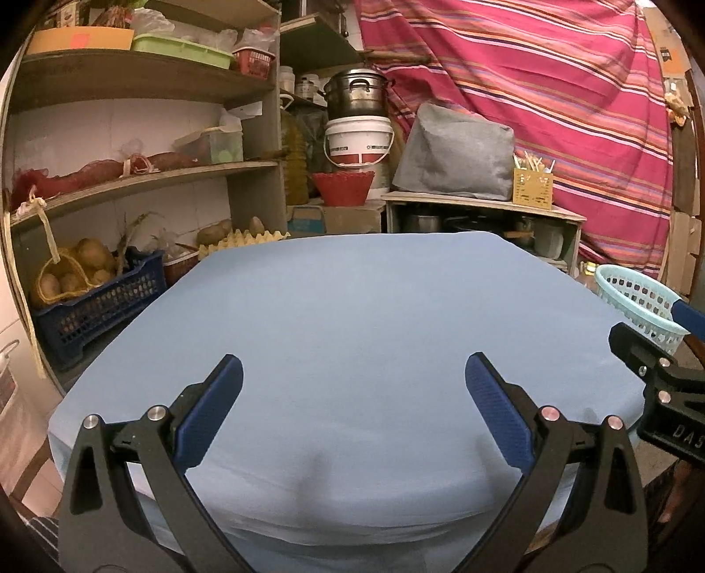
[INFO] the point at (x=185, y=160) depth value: 56.8 centimetres
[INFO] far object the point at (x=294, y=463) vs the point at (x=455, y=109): The point at (x=455, y=109)
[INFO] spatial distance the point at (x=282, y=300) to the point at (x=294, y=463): 24.3 centimetres
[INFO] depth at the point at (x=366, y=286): 39.3 centimetres
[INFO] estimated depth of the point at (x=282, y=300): 36.4 centimetres
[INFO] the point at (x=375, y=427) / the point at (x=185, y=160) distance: 73.6 centimetres
